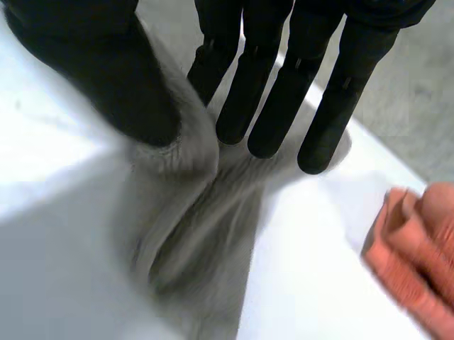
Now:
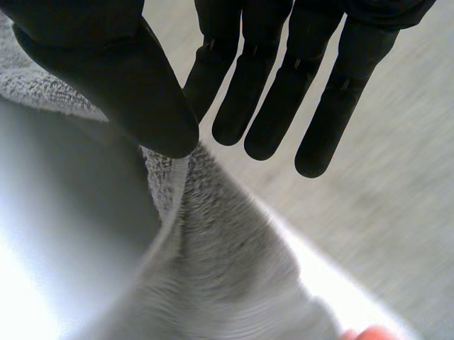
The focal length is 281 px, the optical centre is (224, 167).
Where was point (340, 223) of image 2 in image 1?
[401, 89]
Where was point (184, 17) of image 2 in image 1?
out of view
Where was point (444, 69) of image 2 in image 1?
out of view
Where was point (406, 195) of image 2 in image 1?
out of view
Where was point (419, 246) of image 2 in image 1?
out of view
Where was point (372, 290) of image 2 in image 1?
[424, 168]
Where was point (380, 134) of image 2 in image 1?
out of view
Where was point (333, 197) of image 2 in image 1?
[398, 56]
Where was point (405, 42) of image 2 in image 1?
out of view
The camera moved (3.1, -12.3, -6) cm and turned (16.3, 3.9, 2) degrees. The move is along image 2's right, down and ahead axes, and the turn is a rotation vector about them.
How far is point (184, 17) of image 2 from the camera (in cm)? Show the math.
Match in image 1: out of view, so can't triangulate
Depth ~ 68.1 cm
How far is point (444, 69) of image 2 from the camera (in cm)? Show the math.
Match in image 1: out of view, so can't triangulate
Depth ~ 48.9 cm
